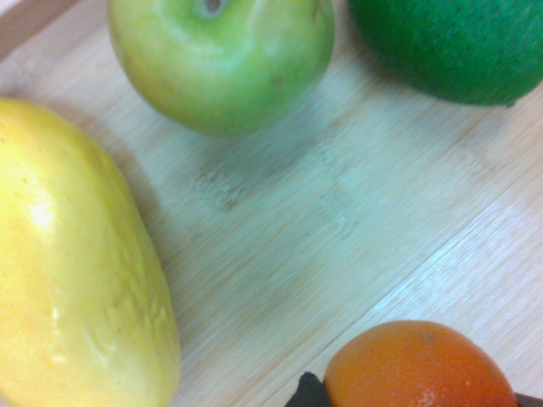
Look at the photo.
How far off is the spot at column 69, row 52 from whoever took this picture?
208 mm.
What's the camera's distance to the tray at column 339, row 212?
217 mm.
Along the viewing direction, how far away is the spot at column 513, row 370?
225 mm.
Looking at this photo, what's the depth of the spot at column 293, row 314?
217 mm.
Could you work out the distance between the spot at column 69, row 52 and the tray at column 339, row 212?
128 mm.
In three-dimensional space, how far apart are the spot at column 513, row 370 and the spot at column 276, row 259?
114 mm.
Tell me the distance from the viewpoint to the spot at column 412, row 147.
218 mm.
